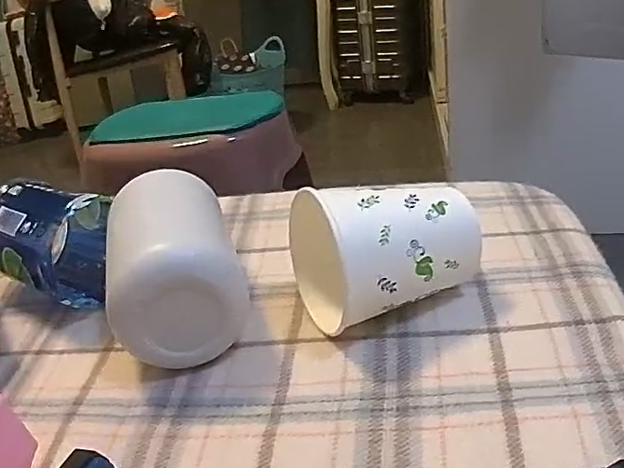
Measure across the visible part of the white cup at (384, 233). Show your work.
Physical span ≈ 5.7 cm
Edges: (383, 187), (388, 309)
Span in pixels = √((388 - 383)² + (309 - 187)²) = 122 px
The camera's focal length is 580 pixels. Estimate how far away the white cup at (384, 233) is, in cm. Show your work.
Depth = focal length · physical span / span in pixels = 580 · 5.7 / 122 = 27.1 cm
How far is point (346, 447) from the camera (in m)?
0.226
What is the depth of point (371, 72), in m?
2.217
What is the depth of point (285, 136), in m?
0.800
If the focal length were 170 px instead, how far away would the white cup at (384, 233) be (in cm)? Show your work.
Depth = focal length · physical span / span in pixels = 170 · 5.7 / 122 = 7.9 cm
